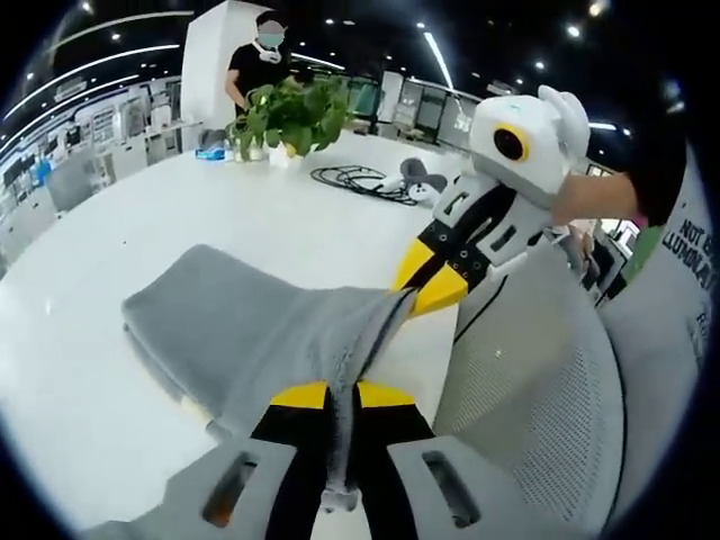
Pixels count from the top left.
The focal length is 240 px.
Looking through the camera, the spot at 399,257 is about 41.4 cm away.
The estimated depth of the grey towel at 242,332 from the camera is 23.4 cm.
Taking the spot at 243,343 as the reference, the spot at 403,338 is farther away by 6.0 cm.
Taking depth into account, the grey towel at 242,332 and the spot at 233,223 are 26.2 cm apart.
By my estimate, the spot at 191,430 is 15.1 cm from the camera.
How much farther the spot at 410,359 is than the spot at 392,330 from the camera: 11.9 cm.
